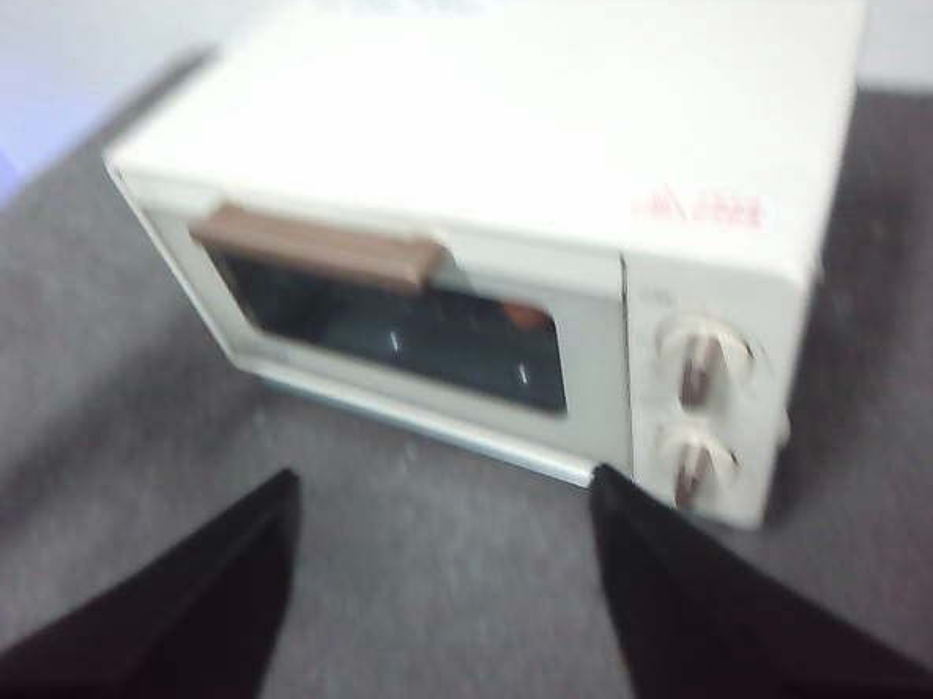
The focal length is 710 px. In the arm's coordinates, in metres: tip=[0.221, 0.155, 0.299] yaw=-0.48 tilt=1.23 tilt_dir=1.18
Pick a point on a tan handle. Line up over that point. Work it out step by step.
Tan handle: pixel (371, 258)
Where the gripper would land: below the picture
Gap right in the picture ≈ -0.052 m
Gap up in the picture ≈ 0.177 m
Picture right, in the arm's axes = (cos(yaw), sin(yaw)) = (cos(-0.48), sin(-0.48)) = (0.887, -0.462)
Picture up, in the arm's axes = (-sin(yaw), cos(yaw)) = (0.462, 0.887)
Move = gap right * picture right + gap up * picture up = -0.052 * (0.887, -0.462) + 0.177 * (0.462, 0.887) = (0.036, 0.181) m
New position = tip + move = (0.221, 0.155) + (0.036, 0.181) = (0.257, 0.336) m
Length of the move = sqrt(0.036^2 + 0.181^2) = 0.185 m
Lined up before the move (within 0.02 m)? 0.185 >= 0.02, so no
